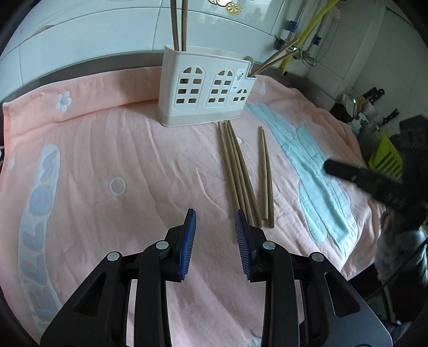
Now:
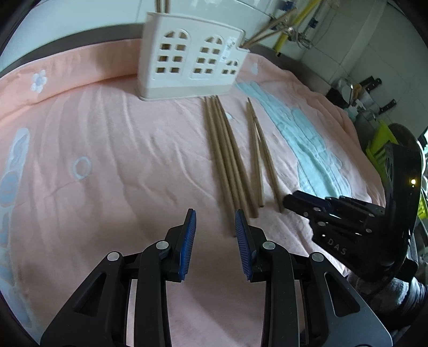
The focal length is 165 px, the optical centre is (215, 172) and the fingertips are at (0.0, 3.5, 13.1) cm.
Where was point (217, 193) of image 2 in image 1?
[229, 209]
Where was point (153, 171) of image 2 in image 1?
[179, 191]
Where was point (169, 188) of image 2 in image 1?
[191, 204]
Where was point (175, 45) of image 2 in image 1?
[191, 79]
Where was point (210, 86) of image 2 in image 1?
[223, 112]
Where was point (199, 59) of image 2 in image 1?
[213, 90]
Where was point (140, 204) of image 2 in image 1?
[170, 217]
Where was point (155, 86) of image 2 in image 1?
[175, 114]
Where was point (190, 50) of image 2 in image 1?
[205, 83]
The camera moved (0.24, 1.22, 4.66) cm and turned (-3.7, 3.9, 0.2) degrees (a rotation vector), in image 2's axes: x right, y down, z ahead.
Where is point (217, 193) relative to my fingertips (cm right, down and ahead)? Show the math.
Match in image 1: (229, 209)
Lens distortion: small
Without the rotation = (229, 209) rotated by (3.7, -3.9, -0.2) degrees = (218, 198)
Parallax in y = 198 - 193 = 5 px, too small to triangulate
Estimated depth ≈ 17.3 cm
Right of the camera = (x - centre x) × depth / focal length = (217 - 215) × 17.3 / 165 = 0.2 cm
Down from the camera = (y - centre y) × depth / focal length = (193 - 172) × 17.3 / 165 = 2.2 cm
Offset = (right, down, depth) - fingertips = (0.2, 2.2, 17.3) - (0.0, 3.5, 13.1) = (0.2, -1.3, 4.2) cm
Is that point where the fingertips would close? no
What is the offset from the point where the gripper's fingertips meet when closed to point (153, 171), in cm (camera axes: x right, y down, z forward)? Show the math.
Match in image 1: (179, 191)
Lens distortion: too large to triangulate
Estimated depth ≈ 16.4 cm
Right of the camera ≈ -6.5 cm
Down from the camera ≈ -0.1 cm
Offset = (right, down, depth) - fingertips = (-6.5, -0.1, 16.4) - (0.0, 3.5, 13.1) = (-6.5, -3.6, 3.3) cm
Is that point where the fingertips would close? no
